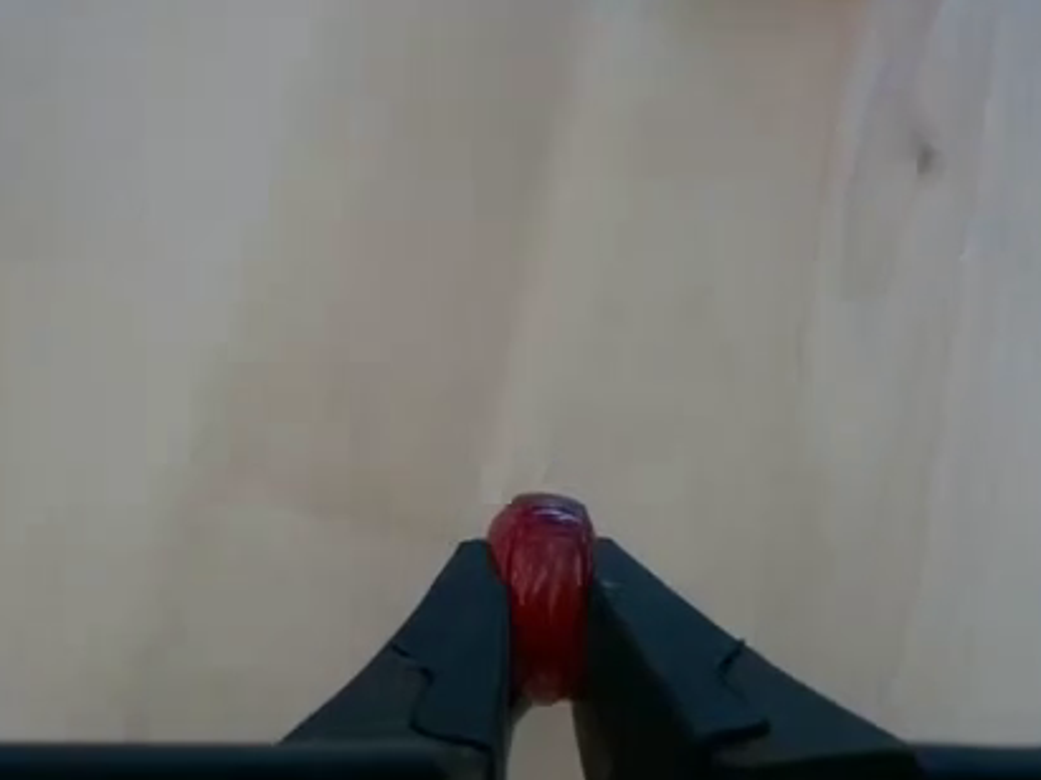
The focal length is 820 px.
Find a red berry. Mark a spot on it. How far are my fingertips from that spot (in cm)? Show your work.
Where the fingertips would meet: pixel (514, 583), depth ≈ 11.0 cm
Red berry: pixel (543, 576), depth ≈ 9.2 cm
Ahead = object depth − fingertip depth = 9.2 − 11.0 = -1.8 cm
Right of the fingertips ≈ 0.2 cm
Down from the fingertips ≈ -0.4 cm
Total distance = √(ahead² + right² + down²) = √((-1.8)² + 0.2² + (-0.4)²) = 1.9 cm
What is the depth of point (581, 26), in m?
0.17
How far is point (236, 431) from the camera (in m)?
0.14
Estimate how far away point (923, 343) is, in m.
0.15
